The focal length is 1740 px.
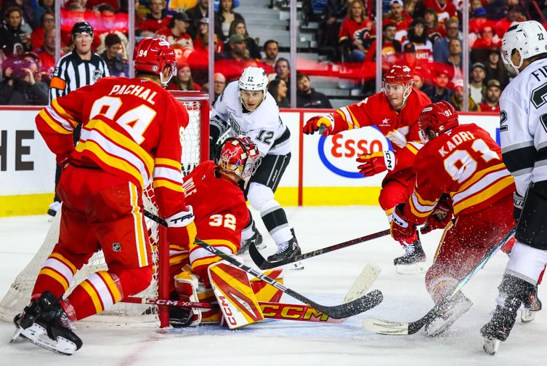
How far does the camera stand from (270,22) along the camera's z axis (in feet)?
50.1

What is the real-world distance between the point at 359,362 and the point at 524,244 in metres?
0.66

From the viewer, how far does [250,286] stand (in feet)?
20.7

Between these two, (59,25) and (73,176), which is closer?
(73,176)

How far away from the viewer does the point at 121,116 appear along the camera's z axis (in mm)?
5545

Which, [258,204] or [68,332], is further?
[258,204]

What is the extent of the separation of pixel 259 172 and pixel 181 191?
3726 millimetres

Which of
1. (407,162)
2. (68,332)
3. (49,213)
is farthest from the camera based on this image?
(49,213)

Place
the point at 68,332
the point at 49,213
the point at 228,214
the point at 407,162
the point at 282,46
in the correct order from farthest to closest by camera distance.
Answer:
the point at 282,46
the point at 49,213
the point at 407,162
the point at 228,214
the point at 68,332

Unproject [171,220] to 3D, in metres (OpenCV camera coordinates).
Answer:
(-0.33, 0.12, 5.65)

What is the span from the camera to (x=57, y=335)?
209 inches

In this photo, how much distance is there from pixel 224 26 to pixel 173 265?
27.6ft

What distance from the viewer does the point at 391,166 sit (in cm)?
914

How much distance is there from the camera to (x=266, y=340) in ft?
19.4

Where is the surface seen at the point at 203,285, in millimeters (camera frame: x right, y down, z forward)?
(-257, 374, 6352)

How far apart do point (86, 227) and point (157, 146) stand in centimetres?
35

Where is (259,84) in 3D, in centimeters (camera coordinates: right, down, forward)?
(-7, -51, 891)

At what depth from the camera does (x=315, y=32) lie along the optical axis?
50.2ft

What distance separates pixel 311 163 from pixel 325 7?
6.09ft

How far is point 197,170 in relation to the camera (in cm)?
734

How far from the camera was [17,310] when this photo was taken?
20.6 ft

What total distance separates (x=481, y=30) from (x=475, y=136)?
9.47 meters

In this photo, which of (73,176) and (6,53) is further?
(6,53)
